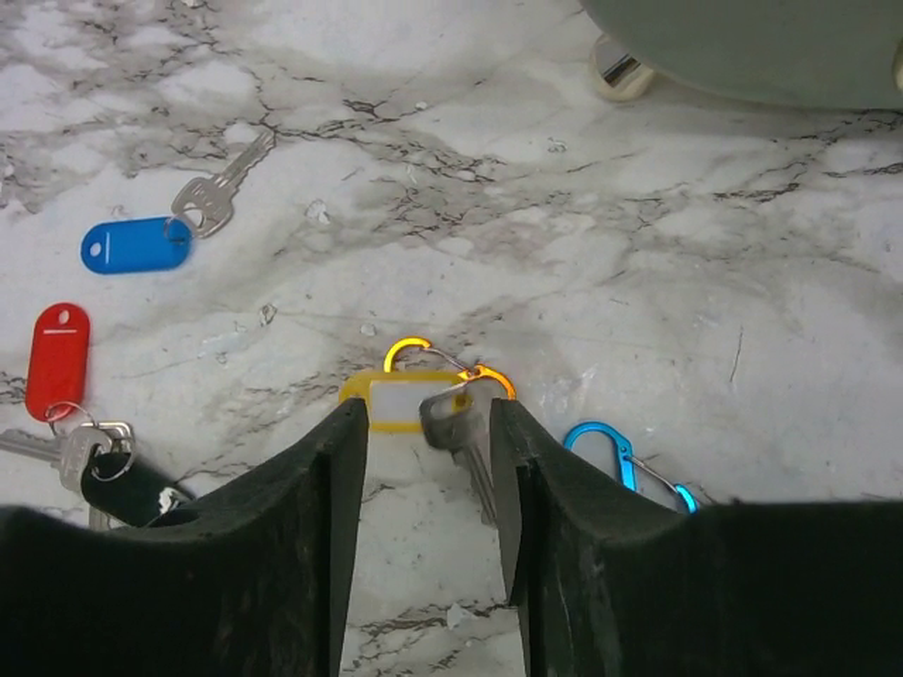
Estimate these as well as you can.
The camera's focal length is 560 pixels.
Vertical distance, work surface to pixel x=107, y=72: 0.0 inches
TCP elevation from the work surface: 2.3 inches
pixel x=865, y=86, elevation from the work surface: 1.2 inches
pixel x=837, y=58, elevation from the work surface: 1.7 inches
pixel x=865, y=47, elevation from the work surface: 1.9 inches
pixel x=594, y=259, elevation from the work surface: 0.0 inches
